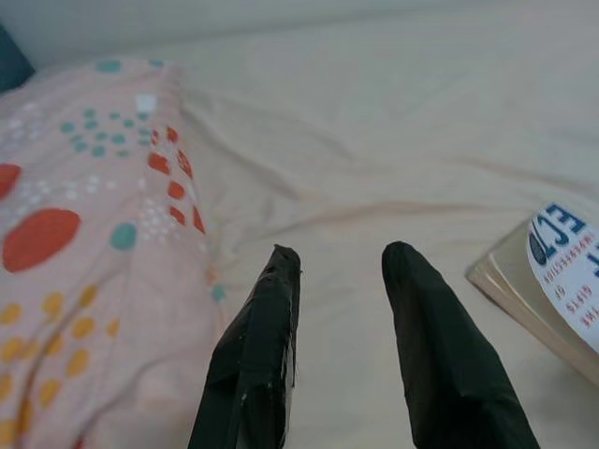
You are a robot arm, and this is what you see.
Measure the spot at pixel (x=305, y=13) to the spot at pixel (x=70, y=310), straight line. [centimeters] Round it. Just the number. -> 80
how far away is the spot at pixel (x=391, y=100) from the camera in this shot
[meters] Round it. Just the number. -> 0.61
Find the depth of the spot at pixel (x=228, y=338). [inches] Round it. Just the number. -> 3
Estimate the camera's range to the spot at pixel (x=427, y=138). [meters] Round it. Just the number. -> 0.54
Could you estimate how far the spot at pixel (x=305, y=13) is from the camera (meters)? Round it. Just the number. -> 0.84
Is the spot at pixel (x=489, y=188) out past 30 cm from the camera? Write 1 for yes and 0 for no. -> 1
